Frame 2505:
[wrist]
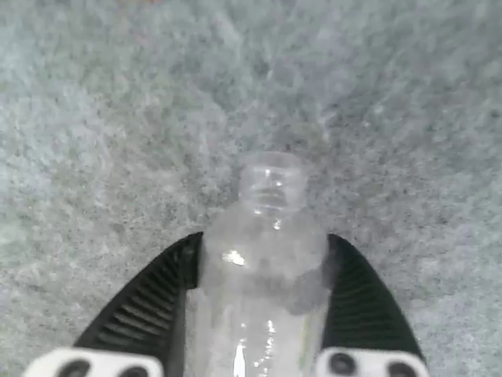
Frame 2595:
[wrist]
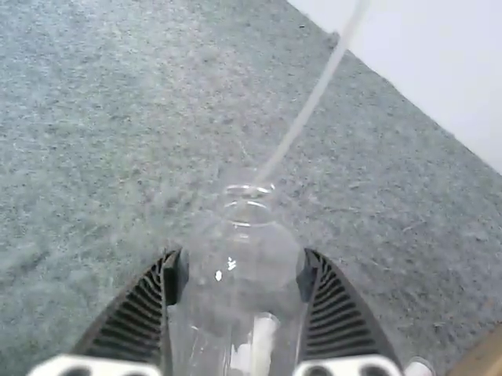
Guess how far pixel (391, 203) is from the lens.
about 32.8 centimetres

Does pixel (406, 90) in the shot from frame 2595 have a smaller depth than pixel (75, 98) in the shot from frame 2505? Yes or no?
no

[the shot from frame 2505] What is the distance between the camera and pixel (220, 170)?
about 12.5 centimetres

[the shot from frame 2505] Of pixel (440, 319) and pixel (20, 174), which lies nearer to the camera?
pixel (20, 174)

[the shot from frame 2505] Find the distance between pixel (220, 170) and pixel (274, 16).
about 5.2 centimetres

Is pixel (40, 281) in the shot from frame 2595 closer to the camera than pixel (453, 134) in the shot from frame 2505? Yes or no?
no

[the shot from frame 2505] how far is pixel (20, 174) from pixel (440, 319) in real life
about 17.5 centimetres

